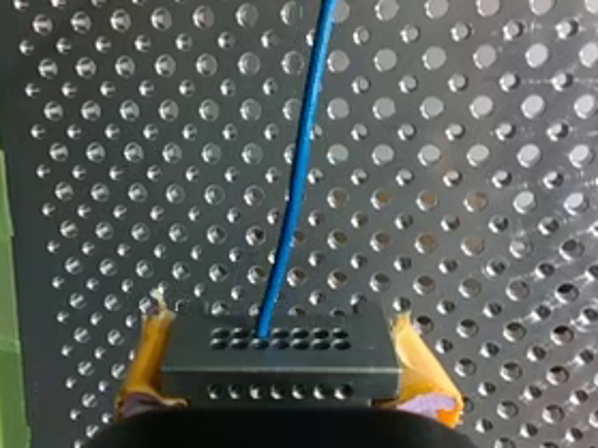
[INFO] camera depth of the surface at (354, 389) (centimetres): 11.4
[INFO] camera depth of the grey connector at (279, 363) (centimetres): 11.4
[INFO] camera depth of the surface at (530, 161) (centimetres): 27.8
